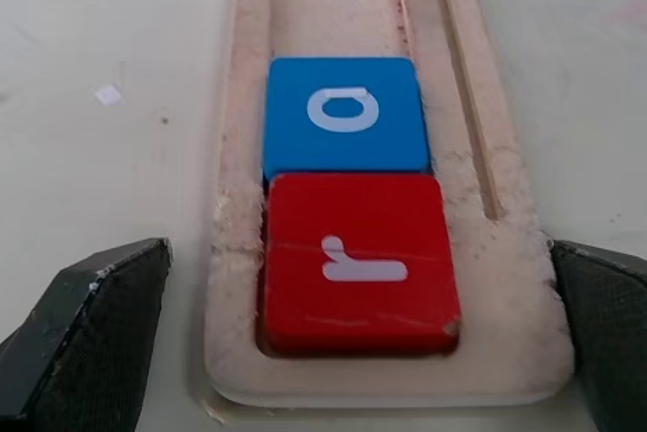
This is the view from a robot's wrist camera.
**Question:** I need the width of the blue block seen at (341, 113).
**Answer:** 3 centimeters

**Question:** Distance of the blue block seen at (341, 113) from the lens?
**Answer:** 10 centimeters

